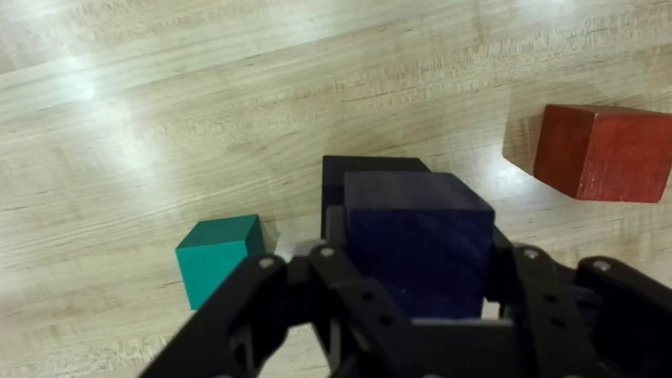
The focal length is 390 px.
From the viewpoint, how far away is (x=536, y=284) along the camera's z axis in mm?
100

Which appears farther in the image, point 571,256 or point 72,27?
point 571,256

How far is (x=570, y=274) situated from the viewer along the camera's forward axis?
4.78 inches

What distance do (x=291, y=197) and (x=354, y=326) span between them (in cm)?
19.3

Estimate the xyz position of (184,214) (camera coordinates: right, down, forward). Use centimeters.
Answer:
(-11.0, 1.8, 27.8)

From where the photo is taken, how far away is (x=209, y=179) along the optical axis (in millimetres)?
270

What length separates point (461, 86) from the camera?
251mm

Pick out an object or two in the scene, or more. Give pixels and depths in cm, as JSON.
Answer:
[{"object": "green cube", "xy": [212, 263], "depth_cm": 23.8}, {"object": "dark blue cube", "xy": [419, 263], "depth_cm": 13.6}, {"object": "red cube", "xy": [622, 155], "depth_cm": 21.2}, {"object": "black cube", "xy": [367, 164], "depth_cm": 24.9}]

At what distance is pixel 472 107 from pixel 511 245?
148 millimetres

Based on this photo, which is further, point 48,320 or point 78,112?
point 48,320

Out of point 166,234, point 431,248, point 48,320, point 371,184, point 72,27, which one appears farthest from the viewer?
point 48,320

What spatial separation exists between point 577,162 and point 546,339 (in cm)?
17.5

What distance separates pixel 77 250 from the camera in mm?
285

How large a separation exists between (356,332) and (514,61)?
225mm

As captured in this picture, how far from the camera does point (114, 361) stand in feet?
1.042

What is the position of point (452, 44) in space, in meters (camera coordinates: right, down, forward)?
(0.073, -0.091, 0.243)

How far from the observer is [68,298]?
29.8 cm

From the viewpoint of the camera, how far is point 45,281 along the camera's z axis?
0.293 m
